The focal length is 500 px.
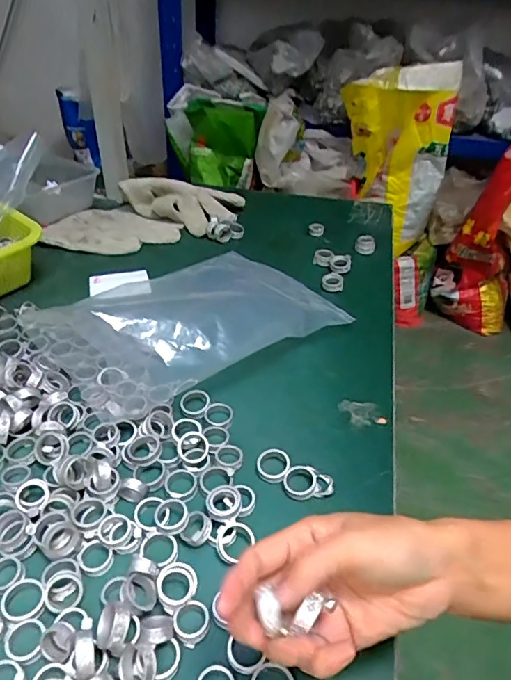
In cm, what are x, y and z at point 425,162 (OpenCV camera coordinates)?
(55.4, -57.9, 161.4)

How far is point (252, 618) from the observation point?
251mm

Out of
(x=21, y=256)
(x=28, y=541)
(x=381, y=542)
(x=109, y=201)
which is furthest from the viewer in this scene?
(x=109, y=201)

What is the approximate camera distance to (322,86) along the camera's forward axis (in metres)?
2.05

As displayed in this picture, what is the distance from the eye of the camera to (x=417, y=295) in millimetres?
1787

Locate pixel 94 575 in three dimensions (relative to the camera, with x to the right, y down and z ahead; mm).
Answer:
(-115, 168, 354)

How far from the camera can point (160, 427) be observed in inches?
17.89

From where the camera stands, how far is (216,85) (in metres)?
1.95

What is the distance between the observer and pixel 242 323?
1.638ft

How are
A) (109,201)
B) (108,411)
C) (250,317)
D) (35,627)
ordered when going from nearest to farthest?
1. (35,627)
2. (108,411)
3. (250,317)
4. (109,201)

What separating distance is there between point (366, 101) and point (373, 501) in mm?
1628

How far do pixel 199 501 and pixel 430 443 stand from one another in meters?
1.13

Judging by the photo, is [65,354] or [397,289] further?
[397,289]

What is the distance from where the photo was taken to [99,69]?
0.71 m

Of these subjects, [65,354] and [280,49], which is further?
[280,49]

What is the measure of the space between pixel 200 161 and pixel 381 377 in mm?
1515

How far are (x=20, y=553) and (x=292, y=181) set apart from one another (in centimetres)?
146.5

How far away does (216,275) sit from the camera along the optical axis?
2.023 ft

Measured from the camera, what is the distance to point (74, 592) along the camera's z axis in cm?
34.5

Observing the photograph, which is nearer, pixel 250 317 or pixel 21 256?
pixel 250 317

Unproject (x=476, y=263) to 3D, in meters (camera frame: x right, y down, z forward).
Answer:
(0.742, -0.258, 1.666)

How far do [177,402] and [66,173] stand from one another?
535mm

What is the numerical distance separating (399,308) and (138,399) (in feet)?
4.82
